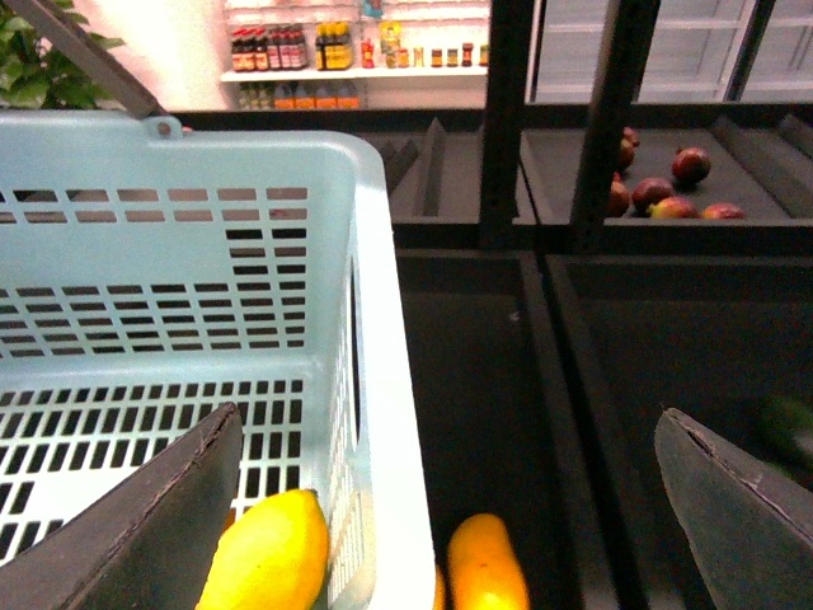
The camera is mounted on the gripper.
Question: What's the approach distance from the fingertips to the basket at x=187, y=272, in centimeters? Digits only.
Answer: 23.3

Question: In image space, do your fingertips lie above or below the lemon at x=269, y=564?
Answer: above

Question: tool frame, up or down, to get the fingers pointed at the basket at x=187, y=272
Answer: down

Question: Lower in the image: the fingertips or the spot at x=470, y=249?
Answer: the fingertips

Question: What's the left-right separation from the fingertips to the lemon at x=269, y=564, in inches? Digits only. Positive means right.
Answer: -3.0

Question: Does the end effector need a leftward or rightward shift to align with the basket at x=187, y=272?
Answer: left

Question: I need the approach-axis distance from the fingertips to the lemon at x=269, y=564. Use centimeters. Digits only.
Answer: 7.9

